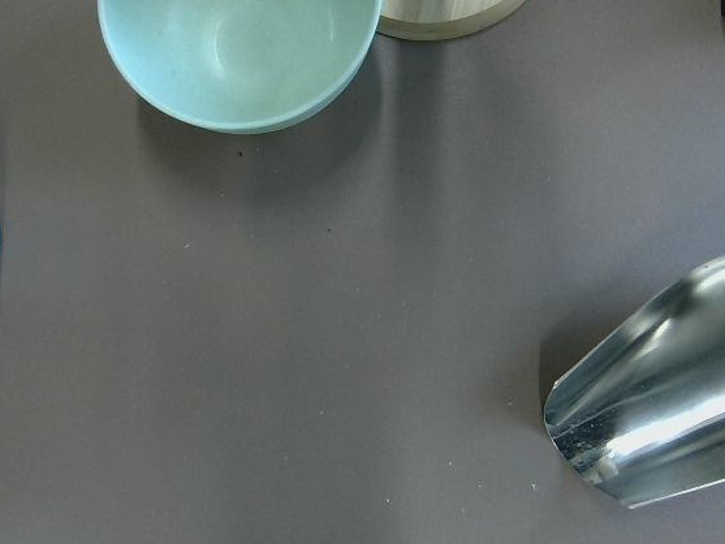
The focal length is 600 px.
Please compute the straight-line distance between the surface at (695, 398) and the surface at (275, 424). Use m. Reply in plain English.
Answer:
About 0.212m apart.
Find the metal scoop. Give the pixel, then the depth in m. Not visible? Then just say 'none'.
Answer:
(682, 378), 0.291m
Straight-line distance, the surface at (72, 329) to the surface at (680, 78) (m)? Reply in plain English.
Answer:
Straight line: 0.360m.
